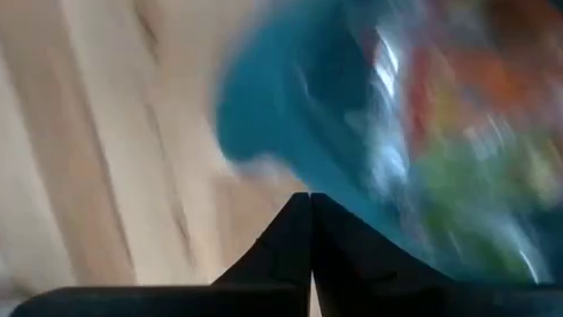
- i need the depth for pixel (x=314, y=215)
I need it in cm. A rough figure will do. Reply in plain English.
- Pixel (x=314, y=215) sits 9 cm from the camera.
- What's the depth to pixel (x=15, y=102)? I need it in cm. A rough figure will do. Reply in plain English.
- The distance between the lens and pixel (x=15, y=102) is 18 cm.
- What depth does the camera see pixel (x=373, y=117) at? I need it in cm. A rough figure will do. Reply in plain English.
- The z-distance from the camera to pixel (x=373, y=117) is 15 cm.
